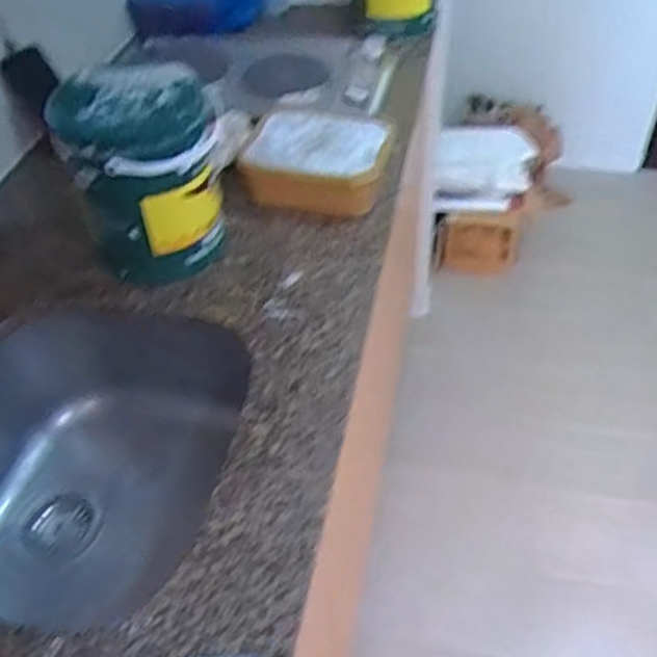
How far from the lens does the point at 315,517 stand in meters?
0.64

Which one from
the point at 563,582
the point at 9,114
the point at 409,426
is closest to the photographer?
the point at 9,114

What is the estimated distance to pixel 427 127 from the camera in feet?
5.26

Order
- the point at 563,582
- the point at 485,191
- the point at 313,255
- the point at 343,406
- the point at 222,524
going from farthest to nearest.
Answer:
the point at 485,191, the point at 563,582, the point at 313,255, the point at 343,406, the point at 222,524

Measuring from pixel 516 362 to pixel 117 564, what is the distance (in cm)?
149.3

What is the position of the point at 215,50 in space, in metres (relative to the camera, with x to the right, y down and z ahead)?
(-0.209, -0.515, 1.292)

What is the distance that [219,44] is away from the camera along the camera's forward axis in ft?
4.24

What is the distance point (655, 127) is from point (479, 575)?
169.1 centimetres

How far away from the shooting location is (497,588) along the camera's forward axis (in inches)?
59.34

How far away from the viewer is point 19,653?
0.57 metres

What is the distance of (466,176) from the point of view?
1950 millimetres

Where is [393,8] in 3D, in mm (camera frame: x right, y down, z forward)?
(115, -567, 1238)

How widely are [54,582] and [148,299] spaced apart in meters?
0.38

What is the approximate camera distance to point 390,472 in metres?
1.59

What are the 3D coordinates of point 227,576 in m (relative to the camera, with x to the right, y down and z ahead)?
(-0.089, 0.217, 0.610)

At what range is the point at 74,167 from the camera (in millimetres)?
735

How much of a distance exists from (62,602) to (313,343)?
1.524 feet

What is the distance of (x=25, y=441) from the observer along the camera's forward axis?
3.153ft

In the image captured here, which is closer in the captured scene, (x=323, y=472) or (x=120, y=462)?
(x=323, y=472)

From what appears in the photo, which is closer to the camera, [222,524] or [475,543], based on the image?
[222,524]

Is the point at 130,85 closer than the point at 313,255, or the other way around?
the point at 130,85

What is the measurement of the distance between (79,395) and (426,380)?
1.05 metres

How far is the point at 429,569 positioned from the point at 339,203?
2.948ft
